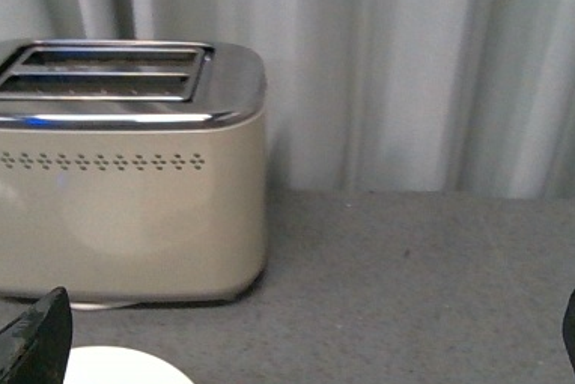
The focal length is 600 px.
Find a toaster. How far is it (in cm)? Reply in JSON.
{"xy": [103, 161], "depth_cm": 41.7}
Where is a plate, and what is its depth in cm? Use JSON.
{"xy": [100, 372], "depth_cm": 43.2}
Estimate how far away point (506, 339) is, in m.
0.469
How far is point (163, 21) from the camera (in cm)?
59.7
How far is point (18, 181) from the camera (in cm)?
42.8
